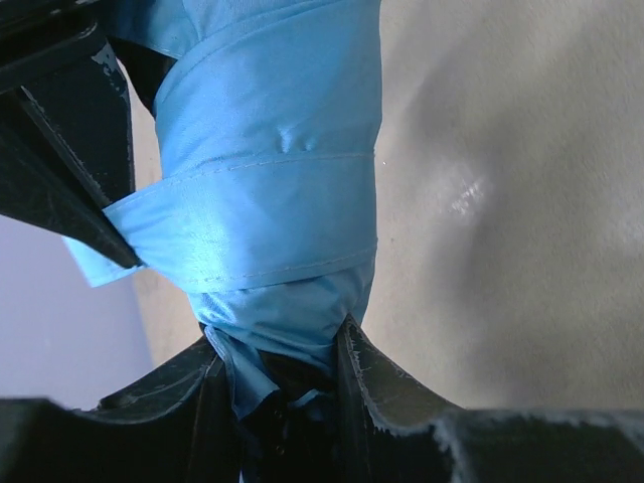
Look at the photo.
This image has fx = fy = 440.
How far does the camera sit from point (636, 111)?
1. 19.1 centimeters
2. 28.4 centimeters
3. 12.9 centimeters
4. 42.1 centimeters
3.

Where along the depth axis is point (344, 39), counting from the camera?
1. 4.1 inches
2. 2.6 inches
1.

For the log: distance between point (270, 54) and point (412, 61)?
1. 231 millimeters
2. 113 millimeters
2.

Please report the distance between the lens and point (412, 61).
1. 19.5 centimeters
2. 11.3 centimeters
1.

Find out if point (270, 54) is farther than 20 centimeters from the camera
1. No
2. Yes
1.

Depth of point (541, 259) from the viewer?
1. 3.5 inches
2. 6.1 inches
2.

